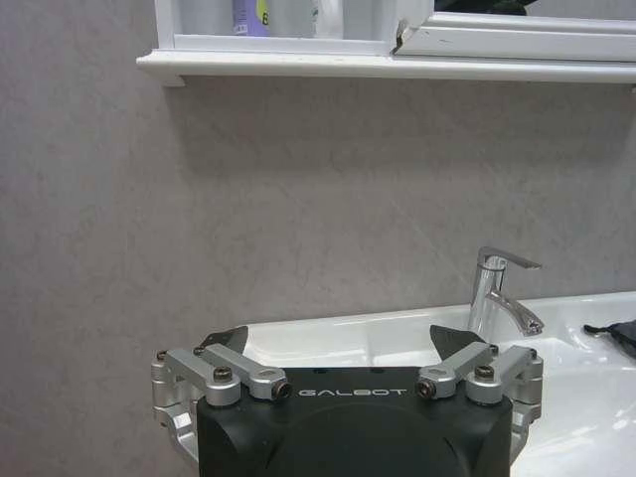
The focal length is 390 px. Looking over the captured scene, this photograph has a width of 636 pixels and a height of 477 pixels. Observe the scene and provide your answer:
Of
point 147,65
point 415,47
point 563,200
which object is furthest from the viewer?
point 563,200

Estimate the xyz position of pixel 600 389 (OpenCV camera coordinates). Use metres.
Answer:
(0.441, 0.229, 0.609)

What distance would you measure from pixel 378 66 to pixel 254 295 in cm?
38.1

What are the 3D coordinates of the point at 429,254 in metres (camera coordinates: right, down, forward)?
(0.188, 0.019, 0.667)

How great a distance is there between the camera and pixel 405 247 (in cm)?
65.6

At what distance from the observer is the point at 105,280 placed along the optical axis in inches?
23.07

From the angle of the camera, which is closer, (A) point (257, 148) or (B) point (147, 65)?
(B) point (147, 65)

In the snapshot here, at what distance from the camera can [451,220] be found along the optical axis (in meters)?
0.659

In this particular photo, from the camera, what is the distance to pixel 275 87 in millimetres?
561

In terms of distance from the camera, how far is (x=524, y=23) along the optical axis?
490mm

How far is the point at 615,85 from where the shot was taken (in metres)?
0.654

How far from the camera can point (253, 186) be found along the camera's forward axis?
1.932ft

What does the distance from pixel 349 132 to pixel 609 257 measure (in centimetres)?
55.9

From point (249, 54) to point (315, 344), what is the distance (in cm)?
42.6

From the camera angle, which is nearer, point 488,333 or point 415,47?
point 415,47

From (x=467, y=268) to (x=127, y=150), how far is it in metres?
0.575

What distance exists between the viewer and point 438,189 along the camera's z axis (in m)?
0.641

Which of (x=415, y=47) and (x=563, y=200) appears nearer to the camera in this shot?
(x=415, y=47)

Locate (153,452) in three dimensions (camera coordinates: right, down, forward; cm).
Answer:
(-28.6, 36.1, 66.9)

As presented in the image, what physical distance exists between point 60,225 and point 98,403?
0.975 ft

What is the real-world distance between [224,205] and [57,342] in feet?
1.093

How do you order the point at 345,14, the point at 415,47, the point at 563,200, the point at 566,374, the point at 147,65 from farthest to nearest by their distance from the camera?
the point at 563,200
the point at 566,374
the point at 345,14
the point at 415,47
the point at 147,65

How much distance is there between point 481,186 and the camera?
654 mm
